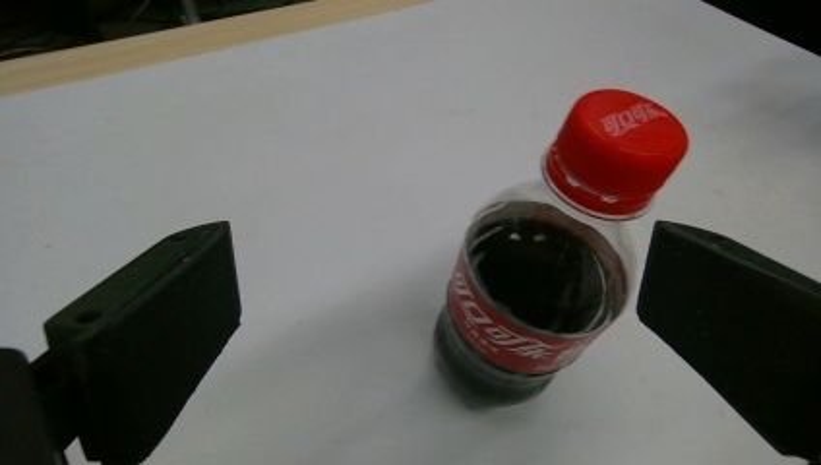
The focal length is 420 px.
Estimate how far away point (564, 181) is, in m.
0.138
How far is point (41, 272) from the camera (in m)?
0.245
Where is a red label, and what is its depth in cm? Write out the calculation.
Location: (529, 351)
Edges: (449, 295), (575, 358)
Apparent size = √((575 - 449)² + (358 - 295)²) = 141 px
Physical size ≈ 5.4 cm
Depth = focal length × physical size / apparent size = 420 × 5.4 / 141 = 16.1 cm
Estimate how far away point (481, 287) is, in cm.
15.6
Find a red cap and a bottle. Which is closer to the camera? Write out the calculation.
Red cap: at (614, 155), depth ≈ 12.3 cm
Bottle: at (543, 272), depth ≈ 14.7 cm
Depths: 12.3 < 14.7
Closer to the camera: red cap
